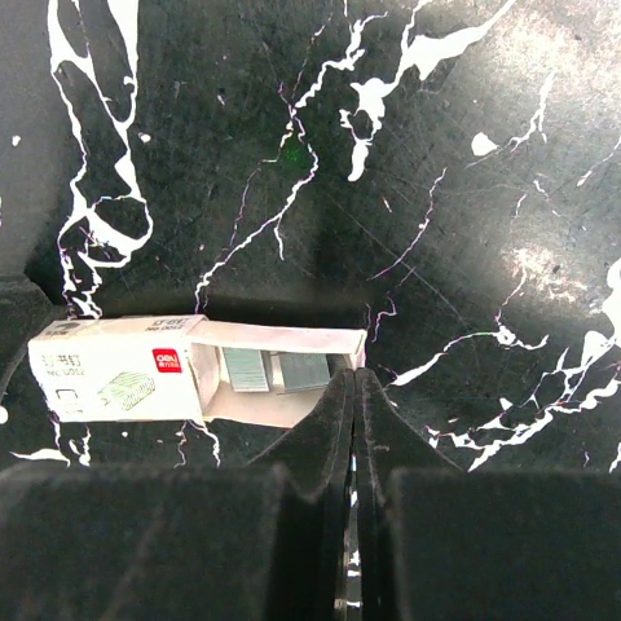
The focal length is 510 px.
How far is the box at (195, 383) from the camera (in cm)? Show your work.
True span ~ 3.3 cm
Endpoints: (194, 422), (198, 315)
Span in the image = sqrt((198 - 194)**2 + (422 - 315)**2) = 107 px
Distance = focal length * true span / span in the image = 510 * 3.3 / 107 = 15.7 cm
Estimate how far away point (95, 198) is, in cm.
15.0
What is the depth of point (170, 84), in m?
0.133
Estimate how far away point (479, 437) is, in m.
0.175
